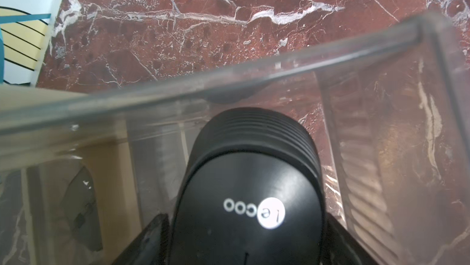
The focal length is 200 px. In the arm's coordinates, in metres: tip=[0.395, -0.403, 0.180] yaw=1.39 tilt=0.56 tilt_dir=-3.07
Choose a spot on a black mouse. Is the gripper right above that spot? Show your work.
Black mouse: pixel (251, 165)
Going straight down, the gripper lands at: (242, 221)
Offset right in the image ≈ 0.006 m
Offset up in the image ≈ 0.028 m
Image right, in the arm's axes = (cos(yaw), sin(yaw)) = (cos(1.39), sin(1.39)) = (0.180, 0.984)
Image up, in the arm's axes = (-sin(yaw), cos(yaw)) = (-0.984, 0.180)
Move = offset right * image right + offset up * image up = 0.006 * (0.180, 0.984) + 0.028 * (-0.984, 0.180) = (-0.026, 0.011) m
New position = tip + move = (0.395, -0.403) + (-0.026, 0.011) = (0.369, -0.392) m
Distance to move = sqrt((-0.026)^2 + 0.011^2) = 0.028 m
Lined up (within 0.02 m)? 0.028 >= 0.02, so no
